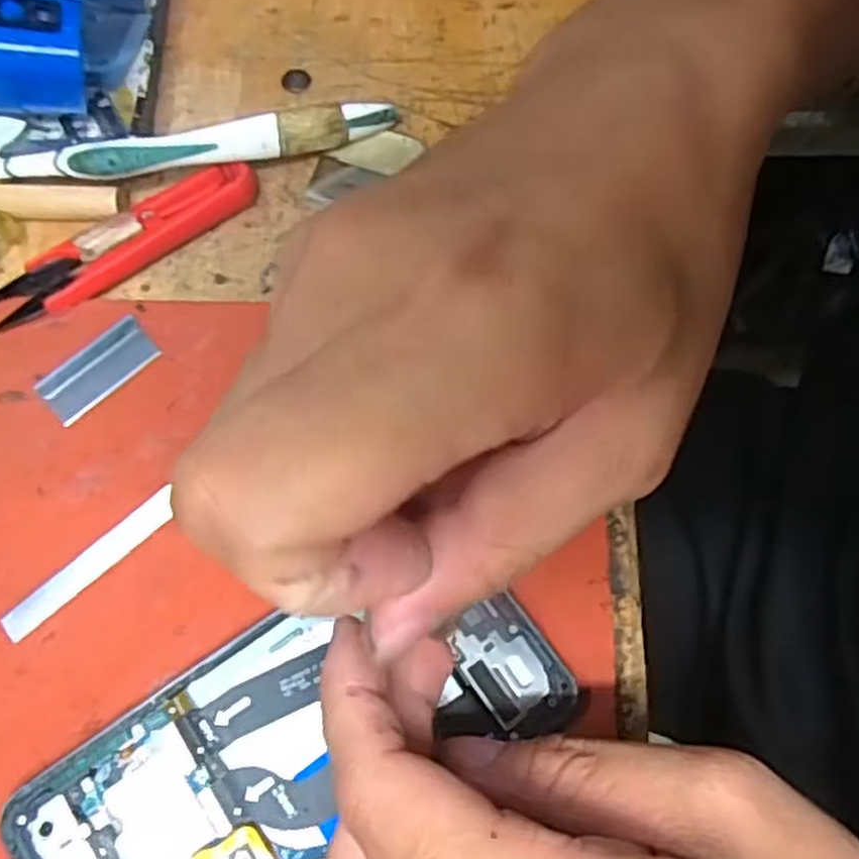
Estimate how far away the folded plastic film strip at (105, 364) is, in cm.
26.0
